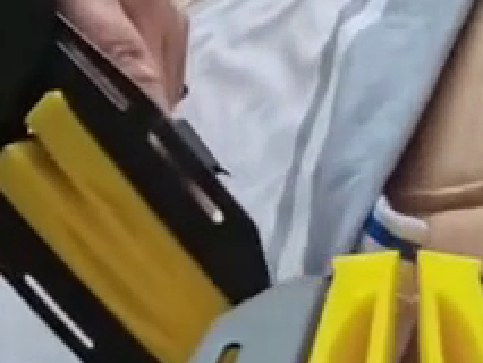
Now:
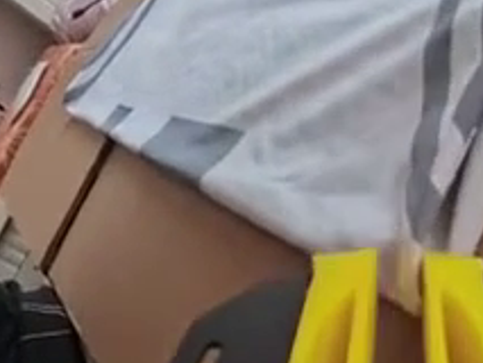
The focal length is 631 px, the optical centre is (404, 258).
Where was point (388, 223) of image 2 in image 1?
out of view
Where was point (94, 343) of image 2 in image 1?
out of view
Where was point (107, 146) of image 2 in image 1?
out of view
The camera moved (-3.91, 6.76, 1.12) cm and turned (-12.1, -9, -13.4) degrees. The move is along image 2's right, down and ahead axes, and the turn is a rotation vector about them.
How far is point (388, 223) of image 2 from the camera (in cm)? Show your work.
Match in image 1: out of view, so can't triangulate
Depth by eye ~ 31.9 cm
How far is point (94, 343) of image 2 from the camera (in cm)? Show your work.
Match in image 1: out of view, so can't triangulate
Depth by eye ~ 50.8 cm
